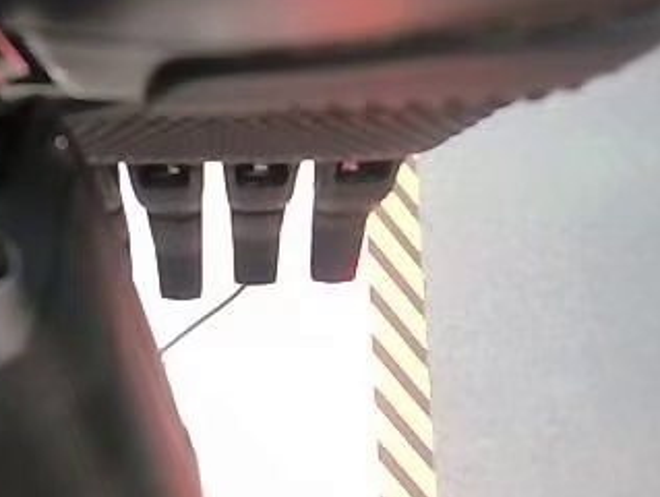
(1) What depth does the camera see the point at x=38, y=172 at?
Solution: about 2.2 in
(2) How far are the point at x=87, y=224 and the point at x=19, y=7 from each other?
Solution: about 0.8 in
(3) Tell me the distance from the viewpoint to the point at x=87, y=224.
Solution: about 2.4 in
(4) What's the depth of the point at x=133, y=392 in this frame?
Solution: about 2.6 in
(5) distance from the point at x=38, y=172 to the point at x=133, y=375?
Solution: about 1.0 in
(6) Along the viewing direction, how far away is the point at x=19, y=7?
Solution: about 1.9 in
